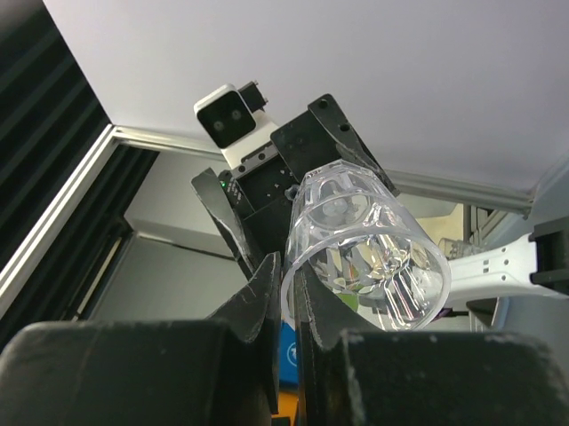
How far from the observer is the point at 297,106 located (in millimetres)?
642

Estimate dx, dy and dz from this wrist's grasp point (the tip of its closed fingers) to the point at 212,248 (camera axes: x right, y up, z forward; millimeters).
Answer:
(-612, -211, 2554)

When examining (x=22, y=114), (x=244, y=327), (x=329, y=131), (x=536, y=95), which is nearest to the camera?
(x=244, y=327)

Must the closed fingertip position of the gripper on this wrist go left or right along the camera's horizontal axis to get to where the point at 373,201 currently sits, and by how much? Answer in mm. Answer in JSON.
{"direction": "right", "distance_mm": 35}

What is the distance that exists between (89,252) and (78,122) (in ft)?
3.202

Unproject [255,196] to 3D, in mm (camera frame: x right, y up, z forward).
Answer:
(-31, 19, 300)

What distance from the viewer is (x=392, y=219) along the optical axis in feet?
0.424

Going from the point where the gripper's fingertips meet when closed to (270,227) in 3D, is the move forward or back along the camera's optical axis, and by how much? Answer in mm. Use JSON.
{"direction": "forward", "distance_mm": 132}

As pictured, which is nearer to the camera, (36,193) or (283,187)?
(283,187)

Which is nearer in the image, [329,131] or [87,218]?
[329,131]

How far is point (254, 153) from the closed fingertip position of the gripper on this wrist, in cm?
17.4

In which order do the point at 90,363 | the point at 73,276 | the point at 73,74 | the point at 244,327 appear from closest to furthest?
the point at 90,363 → the point at 244,327 → the point at 73,74 → the point at 73,276

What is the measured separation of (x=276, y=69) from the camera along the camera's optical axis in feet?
1.917

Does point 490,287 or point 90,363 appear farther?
point 490,287

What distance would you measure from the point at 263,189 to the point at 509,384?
0.277 metres

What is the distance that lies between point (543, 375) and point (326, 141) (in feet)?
0.863

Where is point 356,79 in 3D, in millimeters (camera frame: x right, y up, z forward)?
(105, 227, 568)

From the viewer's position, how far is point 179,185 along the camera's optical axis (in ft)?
9.072

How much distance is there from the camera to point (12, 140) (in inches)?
69.26

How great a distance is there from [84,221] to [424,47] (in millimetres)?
2557

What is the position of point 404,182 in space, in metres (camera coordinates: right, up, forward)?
(0.231, 0.074, 0.712)

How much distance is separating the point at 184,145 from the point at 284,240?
58.9cm

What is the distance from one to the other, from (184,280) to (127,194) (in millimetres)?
824

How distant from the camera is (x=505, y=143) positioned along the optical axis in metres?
0.608

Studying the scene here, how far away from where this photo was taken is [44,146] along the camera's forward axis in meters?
1.948

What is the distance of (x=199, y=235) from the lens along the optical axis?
2.584 metres

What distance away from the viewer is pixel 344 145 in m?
0.248
